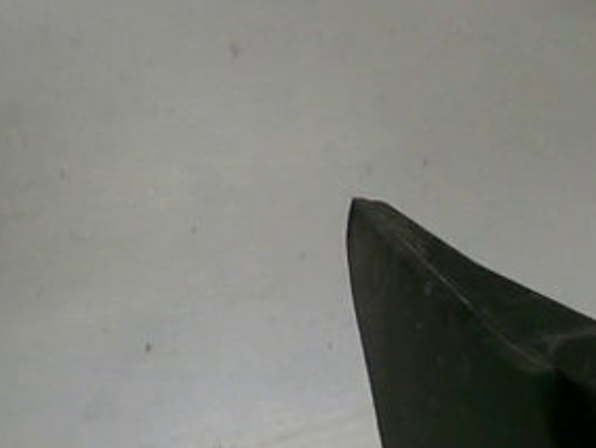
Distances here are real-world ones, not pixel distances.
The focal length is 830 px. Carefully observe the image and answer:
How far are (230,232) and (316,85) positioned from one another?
0.069 m

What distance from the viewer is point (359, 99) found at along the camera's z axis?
33.4 cm

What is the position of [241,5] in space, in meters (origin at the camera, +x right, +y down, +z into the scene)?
(-0.022, -0.086, 0.319)

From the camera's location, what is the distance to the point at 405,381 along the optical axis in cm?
12.1

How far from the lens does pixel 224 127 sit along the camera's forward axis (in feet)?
1.030

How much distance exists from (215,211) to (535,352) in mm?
232

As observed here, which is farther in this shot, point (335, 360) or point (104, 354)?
point (335, 360)

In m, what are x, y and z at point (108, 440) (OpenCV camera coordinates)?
(-0.067, 0.075, 0.292)

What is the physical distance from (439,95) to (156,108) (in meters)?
0.118

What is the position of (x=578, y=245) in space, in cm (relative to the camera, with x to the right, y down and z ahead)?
(11.4, 0.7, 36.4)

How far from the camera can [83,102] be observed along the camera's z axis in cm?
29.5

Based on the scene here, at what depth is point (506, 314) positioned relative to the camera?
0.318ft

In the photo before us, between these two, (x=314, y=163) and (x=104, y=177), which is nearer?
(x=104, y=177)

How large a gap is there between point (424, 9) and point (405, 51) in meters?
0.021

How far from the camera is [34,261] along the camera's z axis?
286mm

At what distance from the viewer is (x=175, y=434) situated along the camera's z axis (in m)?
0.301

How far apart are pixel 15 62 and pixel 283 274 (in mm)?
127

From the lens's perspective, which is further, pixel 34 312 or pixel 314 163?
pixel 314 163

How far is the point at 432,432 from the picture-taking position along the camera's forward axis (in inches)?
4.32

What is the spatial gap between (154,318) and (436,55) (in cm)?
15.8

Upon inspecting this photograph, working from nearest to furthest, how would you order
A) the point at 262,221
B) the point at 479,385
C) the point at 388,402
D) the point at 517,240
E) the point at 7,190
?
the point at 479,385
the point at 388,402
the point at 7,190
the point at 262,221
the point at 517,240

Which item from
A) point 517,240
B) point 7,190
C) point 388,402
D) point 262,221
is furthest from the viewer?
point 517,240

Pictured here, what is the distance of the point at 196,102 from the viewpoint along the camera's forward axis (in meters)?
0.311
